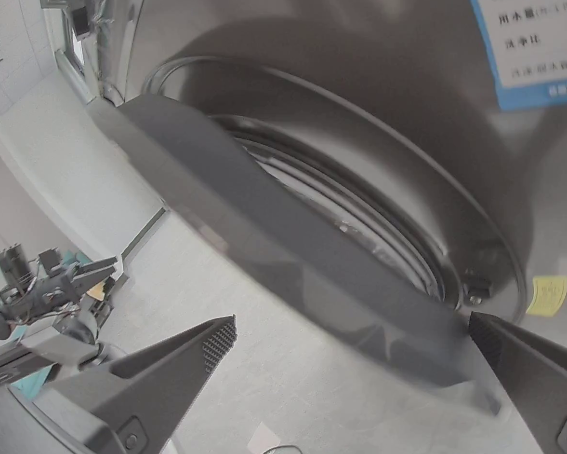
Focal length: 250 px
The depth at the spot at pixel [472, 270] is 11.9 centimeters.
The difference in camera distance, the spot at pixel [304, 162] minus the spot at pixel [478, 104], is 8.9 centimeters.
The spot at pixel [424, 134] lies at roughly 6.9 centimeters from the camera.
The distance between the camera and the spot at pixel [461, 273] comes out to 12.9 centimeters.
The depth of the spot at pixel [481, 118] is 5.1 centimeters.
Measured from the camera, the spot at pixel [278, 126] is 12.3 centimeters away.
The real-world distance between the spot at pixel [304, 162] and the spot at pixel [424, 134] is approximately 7.7 centimeters.
